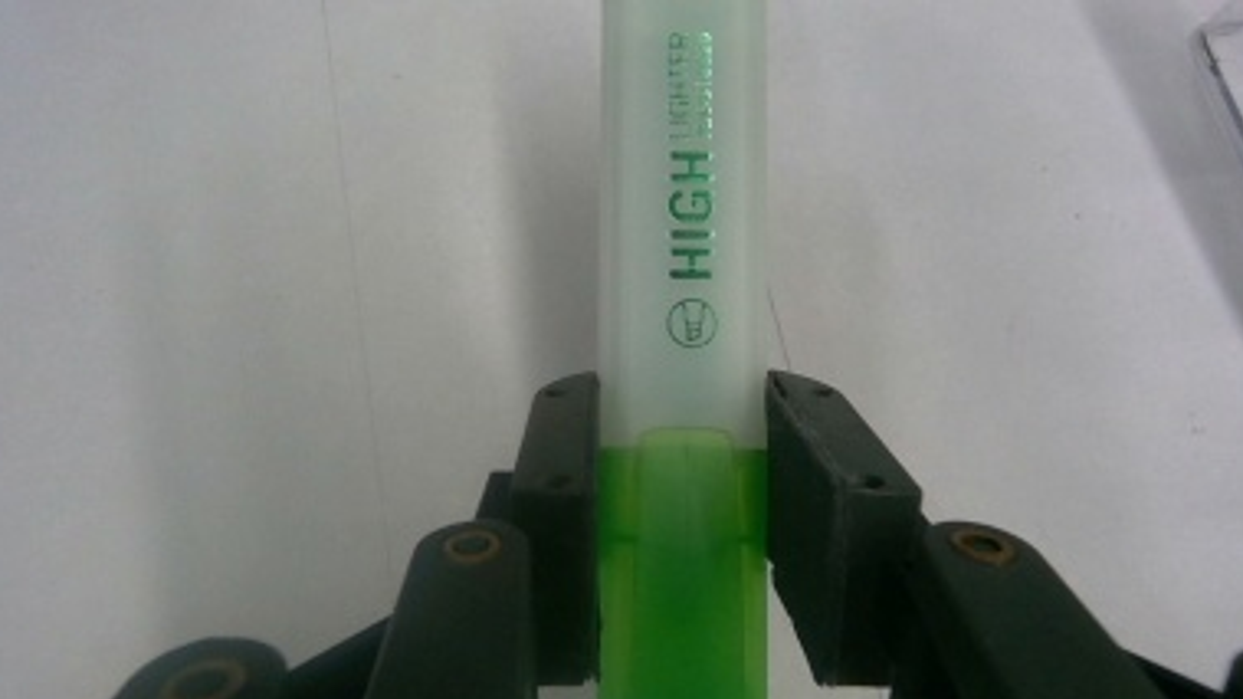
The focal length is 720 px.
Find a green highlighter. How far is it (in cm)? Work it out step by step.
Location: (683, 44)
Opposite edges: (601, 369), (762, 369)
Size in the image = 762 − 601 = 161 px
Real size ≈ 1.9 cm
Depth = focal length × real size / size in the image = 720 × 1.9 / 161 = 8.5 cm
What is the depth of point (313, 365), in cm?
15.5
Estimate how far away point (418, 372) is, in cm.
15.6
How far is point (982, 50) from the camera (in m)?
0.183
